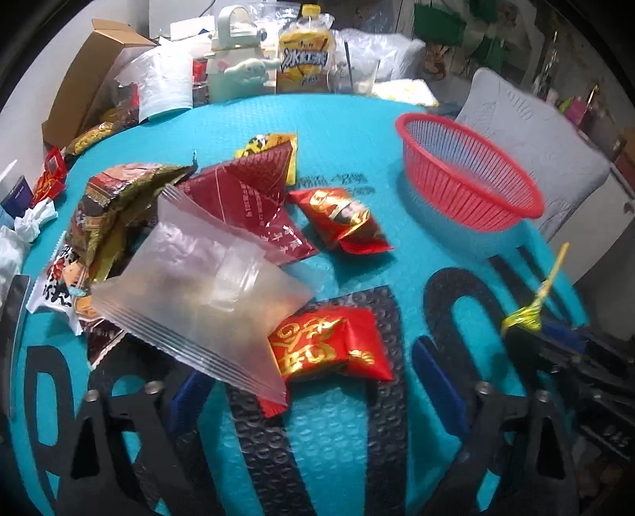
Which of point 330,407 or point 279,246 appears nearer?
point 330,407

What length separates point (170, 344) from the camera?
0.074 m

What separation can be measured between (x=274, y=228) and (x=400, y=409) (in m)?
0.121

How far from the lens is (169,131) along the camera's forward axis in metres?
0.244

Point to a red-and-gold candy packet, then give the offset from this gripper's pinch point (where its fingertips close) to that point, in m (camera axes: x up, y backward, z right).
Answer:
(326, 342), offset (0.003, 0.028, 0.005)

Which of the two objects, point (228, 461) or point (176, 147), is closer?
point (228, 461)

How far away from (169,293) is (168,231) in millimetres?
22

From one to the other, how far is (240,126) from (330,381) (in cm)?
29.4

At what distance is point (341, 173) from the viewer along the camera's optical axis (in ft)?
0.737

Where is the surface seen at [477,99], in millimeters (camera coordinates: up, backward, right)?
(460, -431, 435)

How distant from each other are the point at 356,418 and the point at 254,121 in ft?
1.065

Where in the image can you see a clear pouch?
(199,294)

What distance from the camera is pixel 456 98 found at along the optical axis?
1.493m

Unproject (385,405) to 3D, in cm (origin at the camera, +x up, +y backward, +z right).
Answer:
(-7.2, -11.1, 3.6)

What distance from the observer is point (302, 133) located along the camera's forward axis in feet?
0.850

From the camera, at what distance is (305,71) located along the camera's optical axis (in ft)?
0.996

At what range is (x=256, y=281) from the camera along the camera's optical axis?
9.1 centimetres

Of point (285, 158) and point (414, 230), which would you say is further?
point (414, 230)

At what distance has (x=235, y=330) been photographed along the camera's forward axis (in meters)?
0.081
